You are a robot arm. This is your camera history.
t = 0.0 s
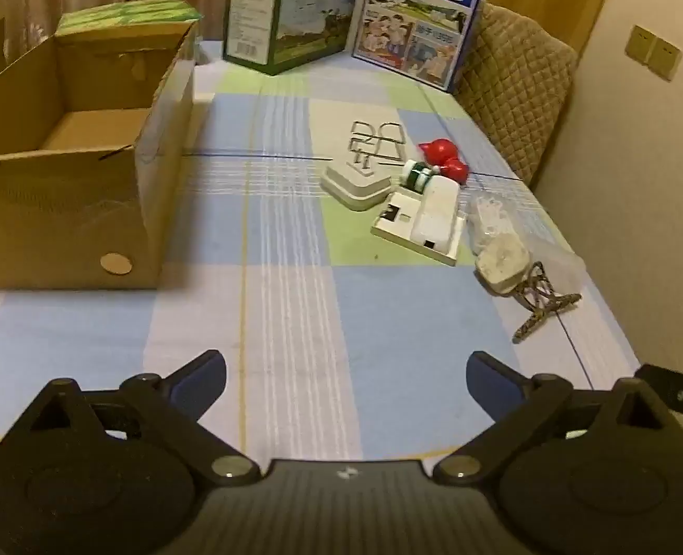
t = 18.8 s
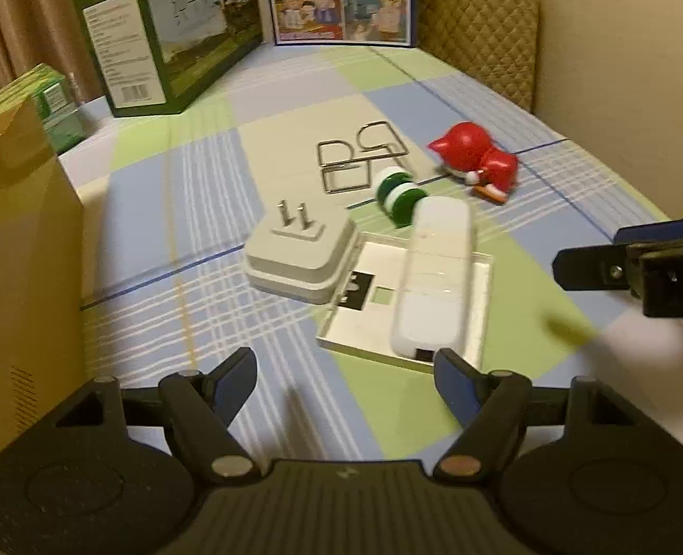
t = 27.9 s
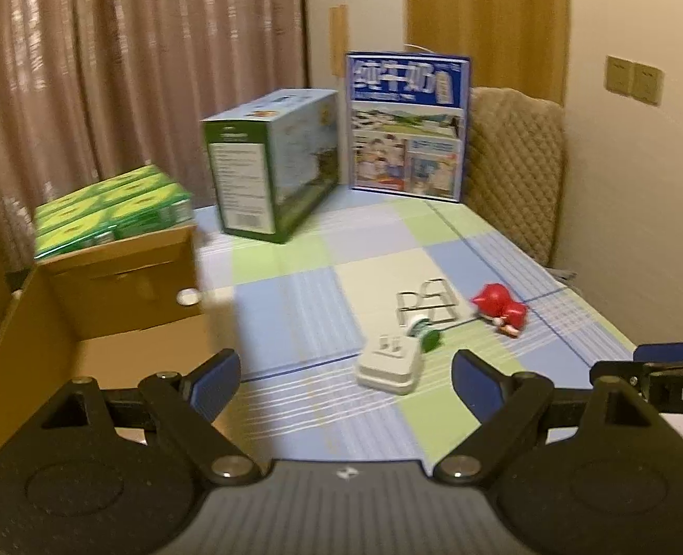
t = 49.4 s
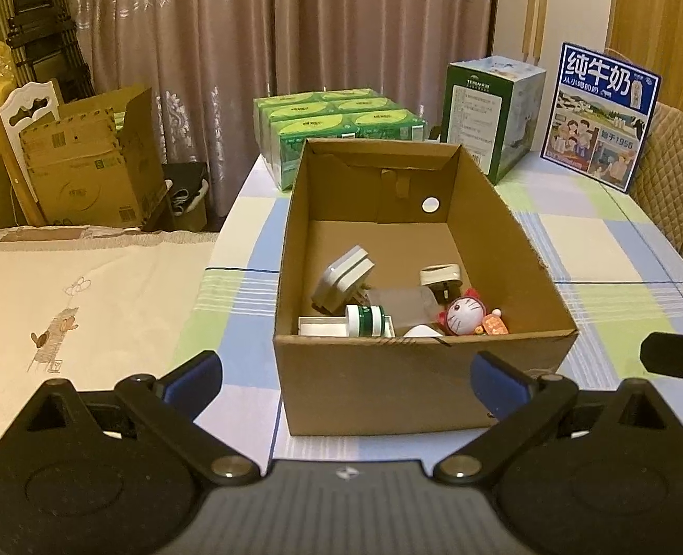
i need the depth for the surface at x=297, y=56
about 1368 millimetres
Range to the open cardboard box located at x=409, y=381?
about 263 millimetres
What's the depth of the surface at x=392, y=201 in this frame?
about 546 millimetres
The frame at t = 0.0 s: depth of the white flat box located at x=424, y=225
about 378 millimetres
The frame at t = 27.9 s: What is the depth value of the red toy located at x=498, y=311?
about 441 millimetres
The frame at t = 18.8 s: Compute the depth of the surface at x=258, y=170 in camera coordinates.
about 329 millimetres
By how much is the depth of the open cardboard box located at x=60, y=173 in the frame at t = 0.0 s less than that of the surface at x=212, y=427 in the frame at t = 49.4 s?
132 millimetres
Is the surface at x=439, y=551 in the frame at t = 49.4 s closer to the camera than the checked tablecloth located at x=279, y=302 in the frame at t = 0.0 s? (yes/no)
yes
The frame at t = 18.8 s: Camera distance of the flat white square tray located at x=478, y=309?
about 220 millimetres
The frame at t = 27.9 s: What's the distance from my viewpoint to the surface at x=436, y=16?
about 668 millimetres
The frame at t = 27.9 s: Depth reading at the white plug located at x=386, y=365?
about 384 millimetres
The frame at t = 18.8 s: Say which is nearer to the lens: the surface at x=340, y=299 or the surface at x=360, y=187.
the surface at x=340, y=299
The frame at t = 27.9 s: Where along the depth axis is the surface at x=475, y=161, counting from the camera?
about 816 millimetres
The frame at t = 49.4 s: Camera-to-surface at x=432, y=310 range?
about 412 millimetres
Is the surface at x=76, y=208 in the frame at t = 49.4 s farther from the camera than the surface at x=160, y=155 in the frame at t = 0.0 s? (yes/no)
yes
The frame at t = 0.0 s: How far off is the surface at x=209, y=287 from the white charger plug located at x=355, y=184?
about 181 millimetres
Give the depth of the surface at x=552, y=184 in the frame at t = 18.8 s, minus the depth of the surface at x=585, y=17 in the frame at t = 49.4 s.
-379 millimetres
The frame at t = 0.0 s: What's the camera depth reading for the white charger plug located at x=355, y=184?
about 395 millimetres
